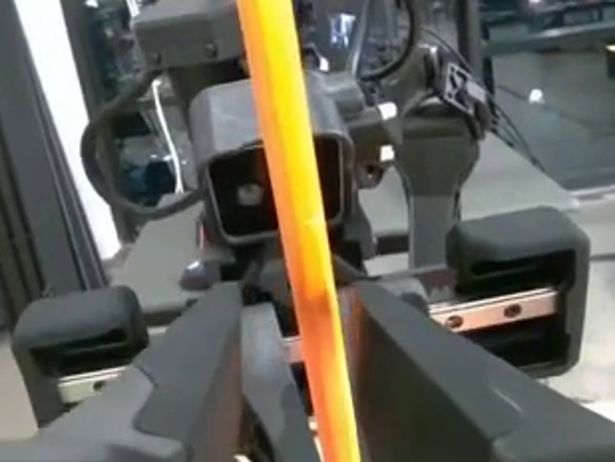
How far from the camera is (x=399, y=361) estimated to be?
83 millimetres

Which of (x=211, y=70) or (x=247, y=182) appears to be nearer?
(x=247, y=182)

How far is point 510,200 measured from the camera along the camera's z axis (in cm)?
111.6

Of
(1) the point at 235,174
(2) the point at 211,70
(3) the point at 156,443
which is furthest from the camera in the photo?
(2) the point at 211,70

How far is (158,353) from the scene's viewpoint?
0.076 m

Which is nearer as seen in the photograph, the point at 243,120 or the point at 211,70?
the point at 243,120

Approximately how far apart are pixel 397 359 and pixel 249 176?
0.408 feet

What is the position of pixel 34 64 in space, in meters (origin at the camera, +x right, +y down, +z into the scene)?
(-1.336, -0.814, 2.992)

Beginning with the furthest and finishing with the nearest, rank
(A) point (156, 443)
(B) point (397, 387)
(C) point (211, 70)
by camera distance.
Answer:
(C) point (211, 70) > (B) point (397, 387) > (A) point (156, 443)

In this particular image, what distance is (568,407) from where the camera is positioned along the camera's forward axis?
6.9 centimetres

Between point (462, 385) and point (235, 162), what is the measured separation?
13.5 centimetres

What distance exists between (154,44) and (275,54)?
0.168 meters

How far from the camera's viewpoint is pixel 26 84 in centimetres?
293.7

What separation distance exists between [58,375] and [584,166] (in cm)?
401.3

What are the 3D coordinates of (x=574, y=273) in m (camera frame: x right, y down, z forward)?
(0.085, 0.013, 0.217)

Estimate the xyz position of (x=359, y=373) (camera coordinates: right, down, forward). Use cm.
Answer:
(0.8, 2.1, 10.0)

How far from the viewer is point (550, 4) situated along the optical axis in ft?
12.251

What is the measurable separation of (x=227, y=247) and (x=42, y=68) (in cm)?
341.8

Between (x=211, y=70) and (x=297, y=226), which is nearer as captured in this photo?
(x=297, y=226)

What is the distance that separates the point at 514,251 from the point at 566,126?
13.274ft

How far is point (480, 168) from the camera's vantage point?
4.242 ft

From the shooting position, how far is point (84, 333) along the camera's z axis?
7.81 inches

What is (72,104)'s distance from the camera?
3.398 m
